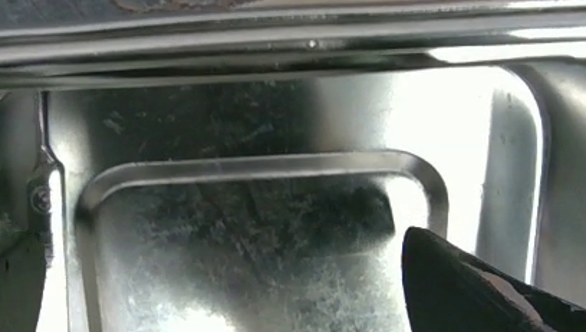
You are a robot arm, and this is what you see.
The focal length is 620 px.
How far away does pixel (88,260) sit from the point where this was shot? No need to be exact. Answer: roughly 16 centimetres
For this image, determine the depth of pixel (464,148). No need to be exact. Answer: roughly 17 centimetres
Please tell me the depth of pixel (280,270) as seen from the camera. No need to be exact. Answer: roughly 17 centimetres
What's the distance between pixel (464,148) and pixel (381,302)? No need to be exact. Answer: roughly 5 centimetres
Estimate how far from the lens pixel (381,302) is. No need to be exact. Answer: roughly 17 centimetres
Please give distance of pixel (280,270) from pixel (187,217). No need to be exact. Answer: roughly 3 centimetres
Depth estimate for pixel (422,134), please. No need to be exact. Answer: roughly 17 centimetres
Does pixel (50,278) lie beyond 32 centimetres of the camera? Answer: no
